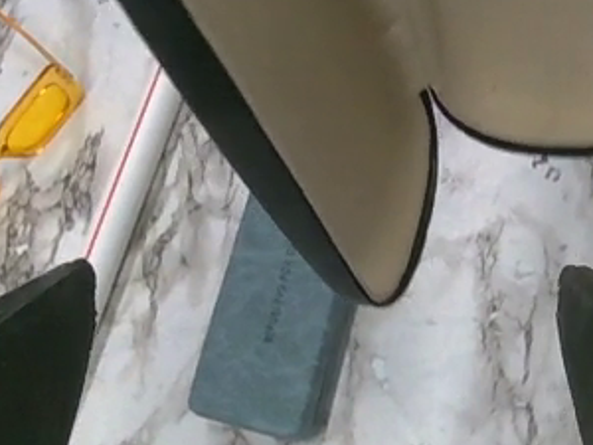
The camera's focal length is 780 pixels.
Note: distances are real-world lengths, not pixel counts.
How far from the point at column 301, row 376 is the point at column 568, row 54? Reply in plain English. Just about 270 millimeters.
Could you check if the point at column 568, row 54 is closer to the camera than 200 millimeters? Yes.
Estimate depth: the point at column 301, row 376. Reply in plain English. I'd say 405 millimeters.
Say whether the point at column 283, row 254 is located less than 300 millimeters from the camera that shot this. No.
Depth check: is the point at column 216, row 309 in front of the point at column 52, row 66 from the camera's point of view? Yes.
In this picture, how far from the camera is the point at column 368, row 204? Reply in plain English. Looks like 178 millimeters.
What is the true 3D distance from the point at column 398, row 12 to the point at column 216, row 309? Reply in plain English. Straight line: 276 millimeters.
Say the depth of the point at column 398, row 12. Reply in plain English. Close to 179 millimeters.
